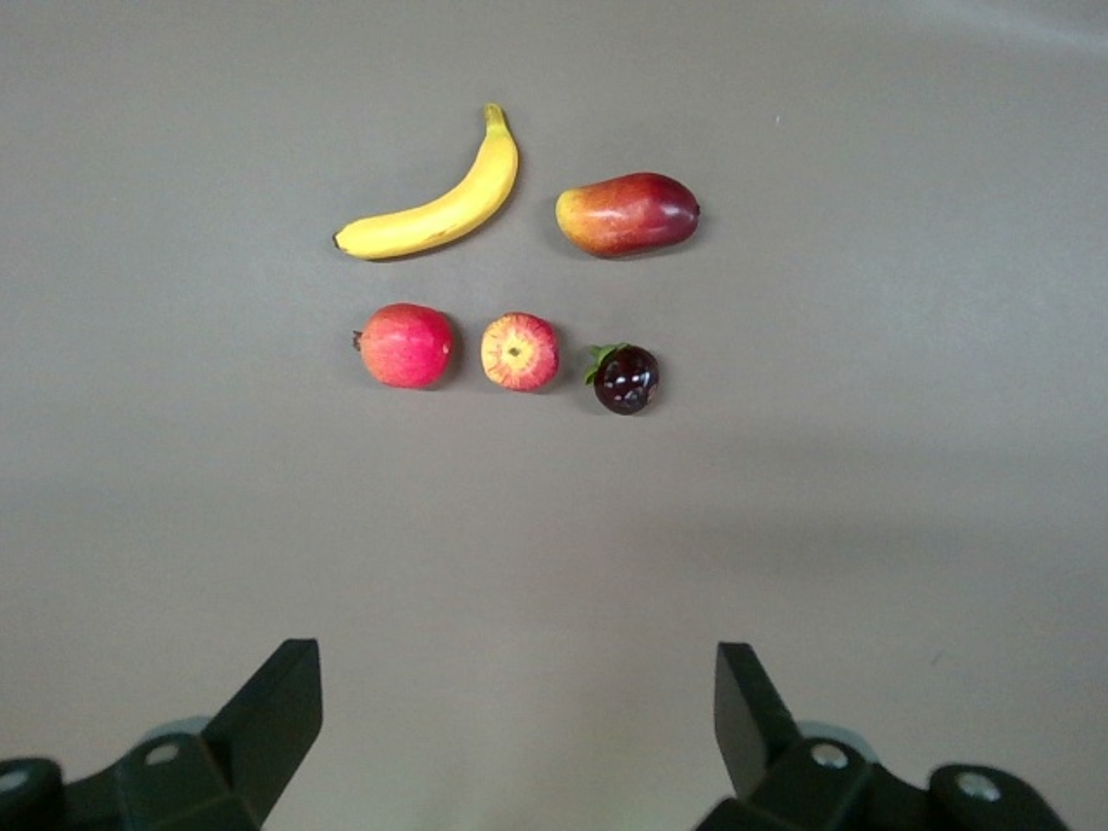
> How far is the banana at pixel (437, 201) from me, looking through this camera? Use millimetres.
About 592 mm
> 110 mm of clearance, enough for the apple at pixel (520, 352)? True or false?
True
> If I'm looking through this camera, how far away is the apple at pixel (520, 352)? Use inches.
About 22.4 in
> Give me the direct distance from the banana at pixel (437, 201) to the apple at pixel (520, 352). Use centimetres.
About 15.6 cm
